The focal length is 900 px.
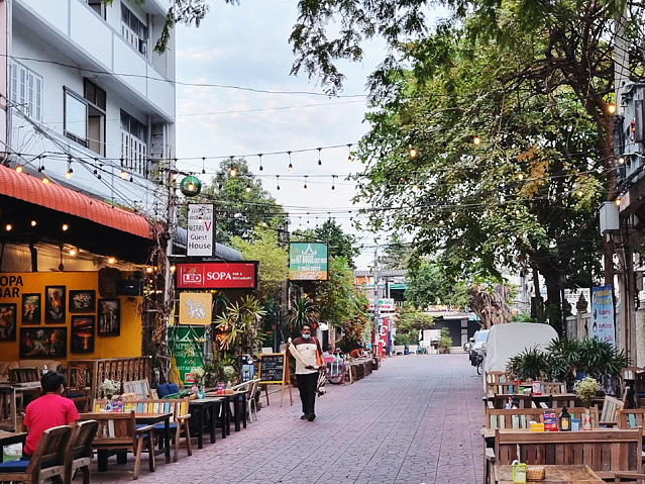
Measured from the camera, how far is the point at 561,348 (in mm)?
19102

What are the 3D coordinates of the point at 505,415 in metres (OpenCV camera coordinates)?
(1.86, 1.77, 9.09)

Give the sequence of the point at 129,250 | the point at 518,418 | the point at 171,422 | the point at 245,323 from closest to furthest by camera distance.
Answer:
the point at 518,418, the point at 171,422, the point at 129,250, the point at 245,323

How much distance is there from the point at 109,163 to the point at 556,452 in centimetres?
1765

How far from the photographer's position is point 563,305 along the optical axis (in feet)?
96.4

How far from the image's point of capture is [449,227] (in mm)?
22977

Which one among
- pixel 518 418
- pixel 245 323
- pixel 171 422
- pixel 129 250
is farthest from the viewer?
pixel 245 323

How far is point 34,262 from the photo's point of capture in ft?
71.7

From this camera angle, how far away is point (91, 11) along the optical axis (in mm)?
21927

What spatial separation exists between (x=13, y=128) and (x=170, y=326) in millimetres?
5991

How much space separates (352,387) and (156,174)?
34.4 feet

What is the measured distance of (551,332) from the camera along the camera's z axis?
22735 millimetres

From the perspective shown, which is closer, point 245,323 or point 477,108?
point 477,108

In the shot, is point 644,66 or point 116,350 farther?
point 116,350

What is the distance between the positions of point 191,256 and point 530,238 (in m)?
9.64

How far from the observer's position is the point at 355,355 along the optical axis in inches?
1555

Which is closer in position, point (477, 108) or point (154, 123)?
point (477, 108)

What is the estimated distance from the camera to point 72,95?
21.6 meters

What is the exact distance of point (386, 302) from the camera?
76480mm

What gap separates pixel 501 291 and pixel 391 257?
92.0ft

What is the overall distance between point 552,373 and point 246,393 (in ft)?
20.9

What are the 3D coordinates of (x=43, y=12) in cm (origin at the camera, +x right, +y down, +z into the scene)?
(-583, -481, 1935)

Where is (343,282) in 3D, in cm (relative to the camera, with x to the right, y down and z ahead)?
(85, 161, 3602)
